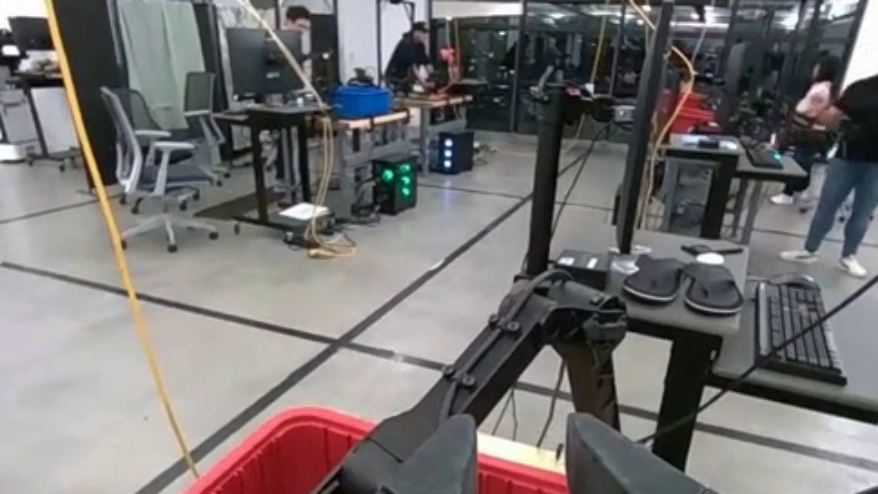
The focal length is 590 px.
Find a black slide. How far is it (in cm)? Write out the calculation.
Location: (653, 282)
Edge pixels: (627, 278), (679, 282)
Size in pixels = √((679 - 627)² + (282 - 278)²) = 52 px
Real size ≈ 11.2 cm
Distance = focal length × real size / size in pixels = 590 × 11.2 / 52 = 127.1 cm
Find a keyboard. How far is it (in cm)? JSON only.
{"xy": [791, 307], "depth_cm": 141.5}
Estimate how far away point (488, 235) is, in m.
4.941
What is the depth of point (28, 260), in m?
3.996
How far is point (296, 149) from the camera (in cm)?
488.3
